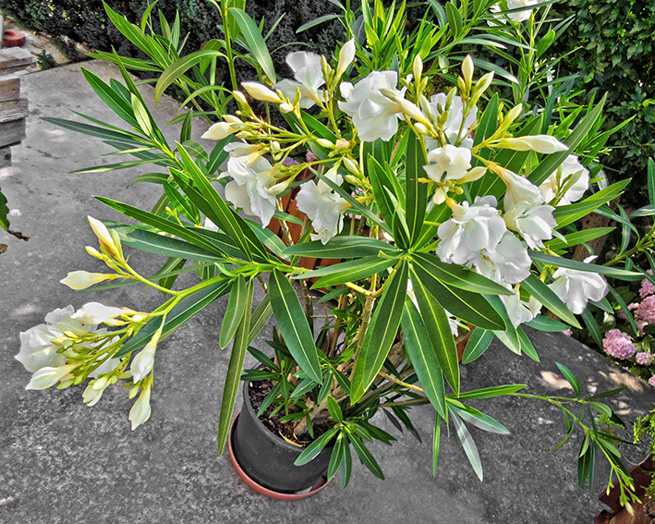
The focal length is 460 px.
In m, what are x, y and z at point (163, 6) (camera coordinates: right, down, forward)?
(-1.22, -1.92, 3.42)

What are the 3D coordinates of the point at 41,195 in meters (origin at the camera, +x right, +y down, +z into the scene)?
(-1.61, -0.37, 2.57)

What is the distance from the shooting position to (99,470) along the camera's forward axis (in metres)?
1.62

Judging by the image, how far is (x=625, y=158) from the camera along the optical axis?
232cm

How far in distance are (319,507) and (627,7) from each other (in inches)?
100

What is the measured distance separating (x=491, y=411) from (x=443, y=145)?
1.96 metres

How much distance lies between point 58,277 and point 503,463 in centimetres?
220

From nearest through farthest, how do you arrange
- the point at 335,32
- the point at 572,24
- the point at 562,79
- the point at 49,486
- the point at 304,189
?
the point at 304,189 → the point at 562,79 → the point at 49,486 → the point at 572,24 → the point at 335,32

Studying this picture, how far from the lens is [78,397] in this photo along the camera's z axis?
1.79 meters

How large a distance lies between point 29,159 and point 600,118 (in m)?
3.00

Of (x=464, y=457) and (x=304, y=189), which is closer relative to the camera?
(x=304, y=189)

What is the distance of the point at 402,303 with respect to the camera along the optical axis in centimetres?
64

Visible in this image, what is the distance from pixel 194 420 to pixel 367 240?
1454mm

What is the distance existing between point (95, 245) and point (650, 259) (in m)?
2.32

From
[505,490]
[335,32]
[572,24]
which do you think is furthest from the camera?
[335,32]

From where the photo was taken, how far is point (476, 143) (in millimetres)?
729

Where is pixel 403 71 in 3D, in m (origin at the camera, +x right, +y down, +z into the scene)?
(0.17, -0.43, 1.04)

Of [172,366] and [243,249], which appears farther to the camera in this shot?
[172,366]

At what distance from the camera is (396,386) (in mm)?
1335

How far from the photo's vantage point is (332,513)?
1677mm

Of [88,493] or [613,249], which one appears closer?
[88,493]

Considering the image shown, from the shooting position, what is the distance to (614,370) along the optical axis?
254 cm

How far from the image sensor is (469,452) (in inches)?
45.4
